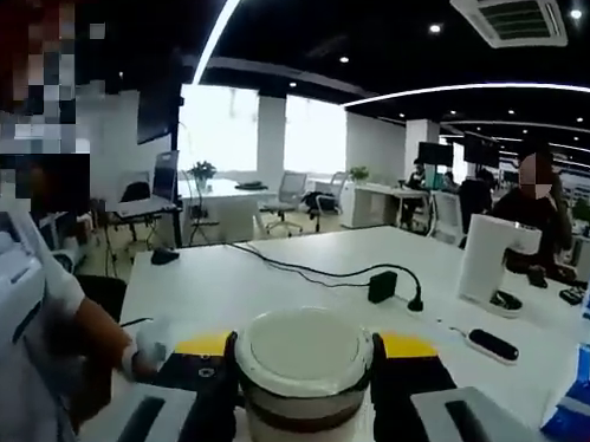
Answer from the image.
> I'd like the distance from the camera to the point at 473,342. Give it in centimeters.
33.9
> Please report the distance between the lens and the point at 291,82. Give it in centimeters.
477.8
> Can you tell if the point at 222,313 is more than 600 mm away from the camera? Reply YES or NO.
NO.
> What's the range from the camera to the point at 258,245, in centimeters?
91.9
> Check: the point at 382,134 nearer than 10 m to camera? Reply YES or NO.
YES.
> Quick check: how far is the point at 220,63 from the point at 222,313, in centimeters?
436.6
